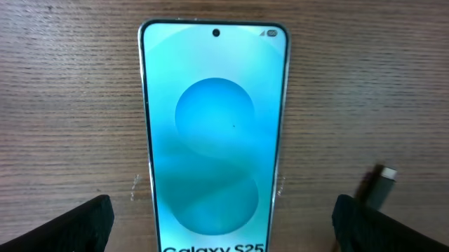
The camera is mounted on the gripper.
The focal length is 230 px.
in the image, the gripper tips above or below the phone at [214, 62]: below
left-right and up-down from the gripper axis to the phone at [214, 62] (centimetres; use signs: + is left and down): [0.4, -5.1]
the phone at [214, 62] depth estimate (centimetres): 11.1
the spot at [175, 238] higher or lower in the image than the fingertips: lower
